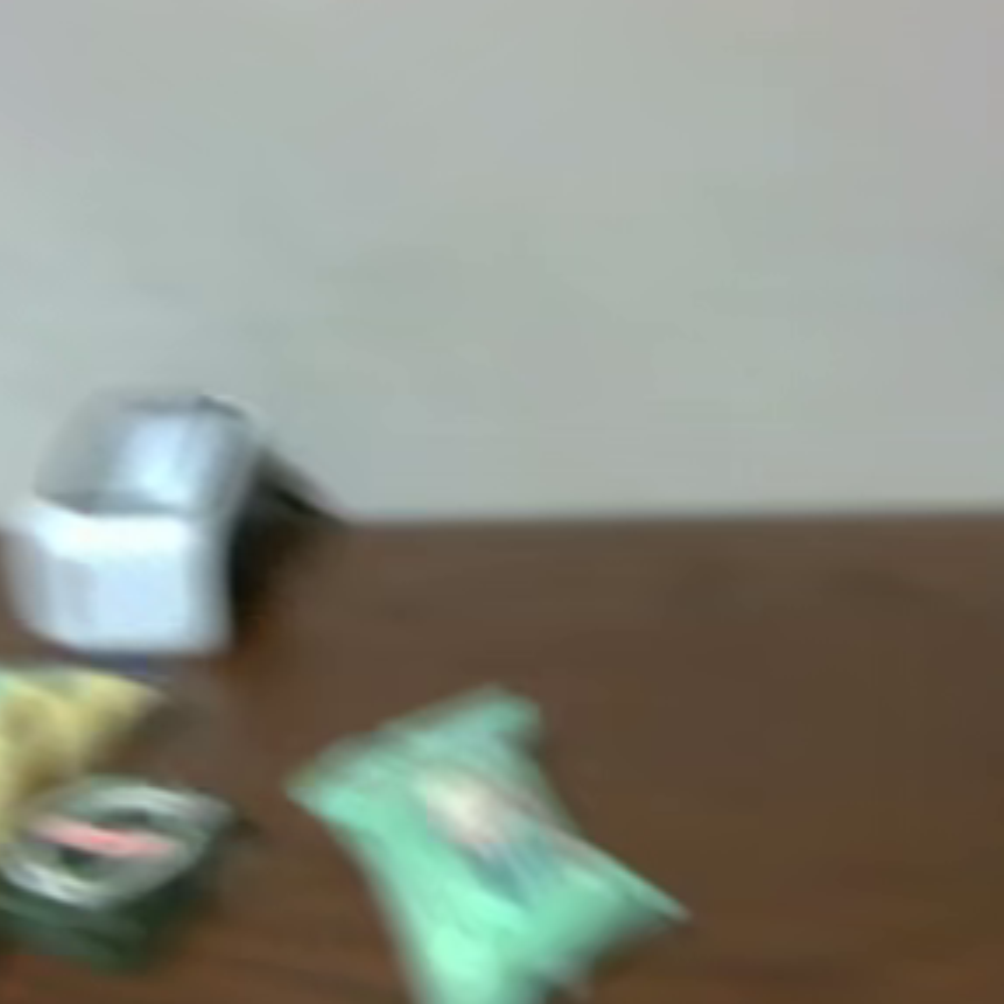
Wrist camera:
> What is the distance between the small teal-green packet seen at 512,904 and the small dark green packet seen at 106,858, measured point to point?
A) 10.0 inches
B) 5.4 inches
B)
> need width of the small dark green packet seen at 106,858
A) 12.9 inches
B) 5.9 inches
C) 2.7 inches
D) 28.3 inches
C)
